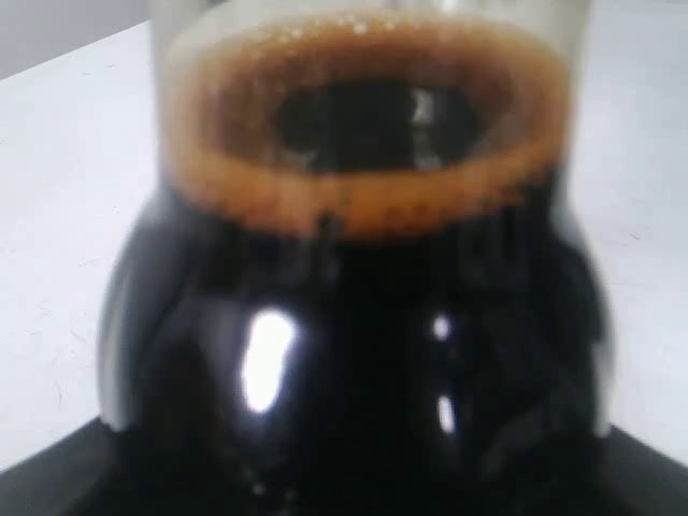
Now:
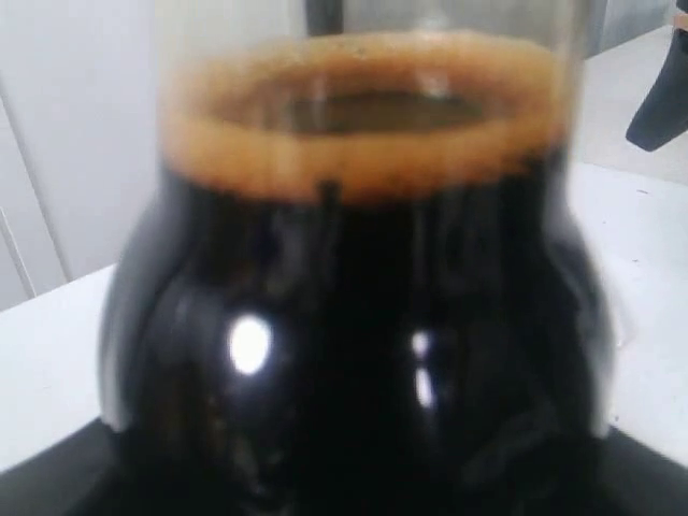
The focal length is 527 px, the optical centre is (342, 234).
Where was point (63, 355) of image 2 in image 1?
out of view
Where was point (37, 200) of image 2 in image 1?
out of view
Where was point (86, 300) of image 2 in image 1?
out of view
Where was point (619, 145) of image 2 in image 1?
out of view
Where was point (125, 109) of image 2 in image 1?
out of view
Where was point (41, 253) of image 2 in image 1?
out of view
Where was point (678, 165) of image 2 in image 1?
out of view
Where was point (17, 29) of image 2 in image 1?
out of view
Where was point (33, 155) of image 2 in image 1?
out of view
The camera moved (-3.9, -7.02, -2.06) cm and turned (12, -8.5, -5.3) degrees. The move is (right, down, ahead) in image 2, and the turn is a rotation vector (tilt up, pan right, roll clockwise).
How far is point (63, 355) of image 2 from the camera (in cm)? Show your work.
Same point in image 1: out of view, so can't triangulate
Estimated depth ≈ 45.6 cm
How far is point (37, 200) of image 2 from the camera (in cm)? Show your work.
Same point in image 1: out of view, so can't triangulate
Estimated depth ≈ 89.1 cm
